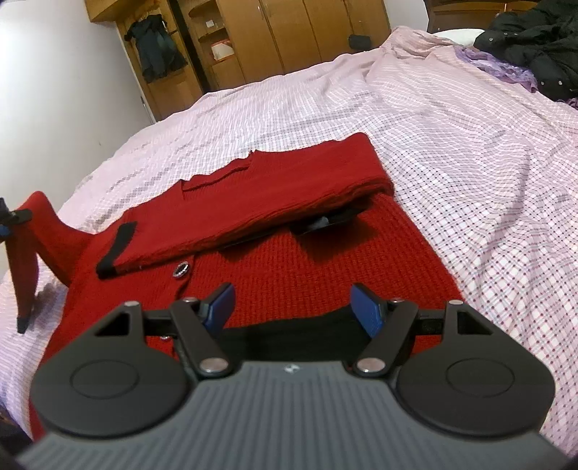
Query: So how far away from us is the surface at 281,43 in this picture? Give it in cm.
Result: 218 centimetres.
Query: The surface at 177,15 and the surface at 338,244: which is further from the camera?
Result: The surface at 177,15.
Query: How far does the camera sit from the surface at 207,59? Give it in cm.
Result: 258 centimetres.
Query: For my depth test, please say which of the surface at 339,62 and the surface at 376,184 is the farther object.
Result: The surface at 339,62.
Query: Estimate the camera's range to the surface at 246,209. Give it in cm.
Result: 29 centimetres.
